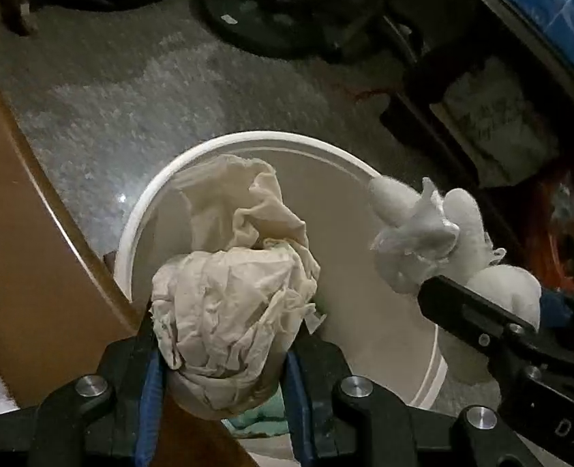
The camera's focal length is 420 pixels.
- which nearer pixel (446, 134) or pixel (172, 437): pixel (172, 437)
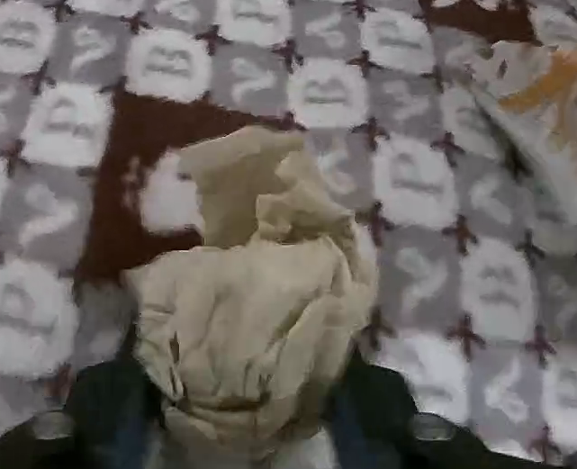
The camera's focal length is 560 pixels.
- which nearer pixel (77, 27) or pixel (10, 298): pixel (10, 298)
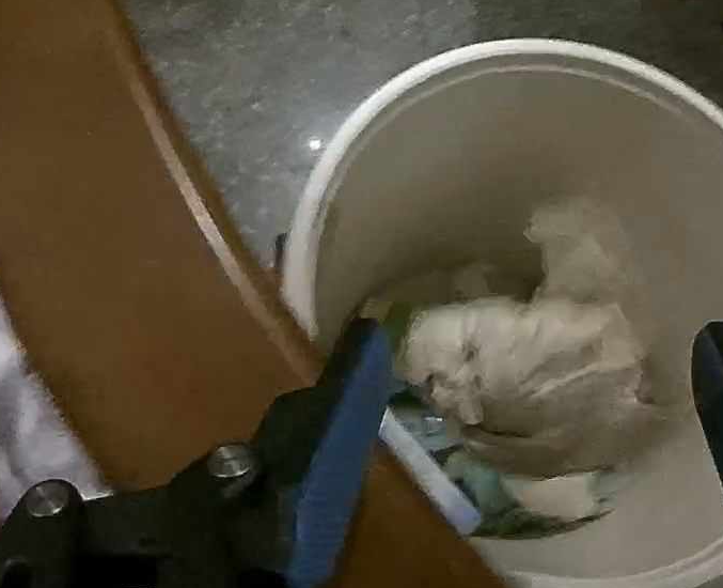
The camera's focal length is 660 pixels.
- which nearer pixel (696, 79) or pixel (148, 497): pixel (148, 497)
